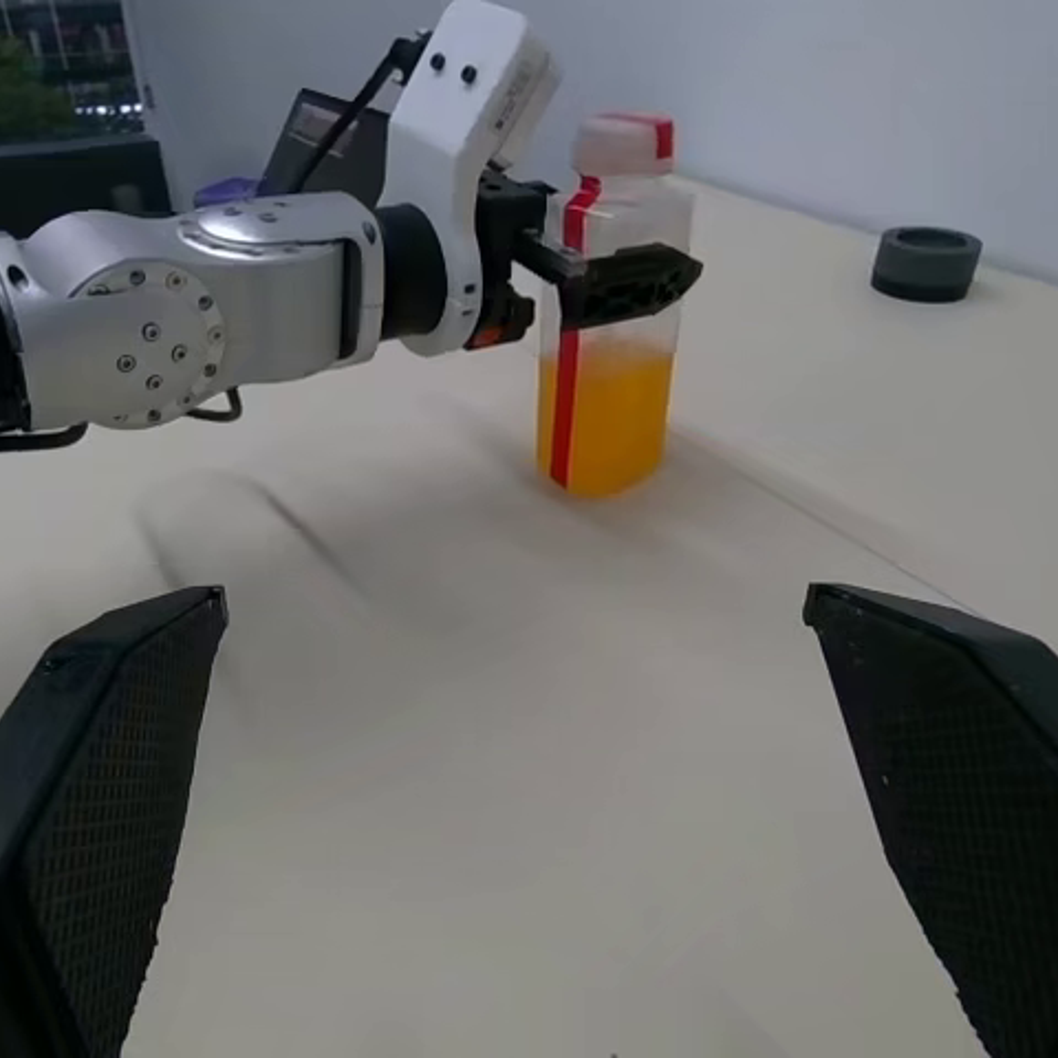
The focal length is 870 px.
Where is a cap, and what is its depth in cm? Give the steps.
Position in the image: (613, 144)
Edges: (574, 144), (673, 144)
Span in pixels = 673 - 574 = 99 px
Actual span: about 3.7 cm
Depth = focal length * actual span / span in pixels = 870 * 3.7 / 99 = 32.5 cm
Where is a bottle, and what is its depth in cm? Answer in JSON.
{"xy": [605, 375], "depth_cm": 37.5}
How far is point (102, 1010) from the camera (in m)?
0.07
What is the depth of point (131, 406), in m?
0.28
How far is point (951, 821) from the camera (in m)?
0.08
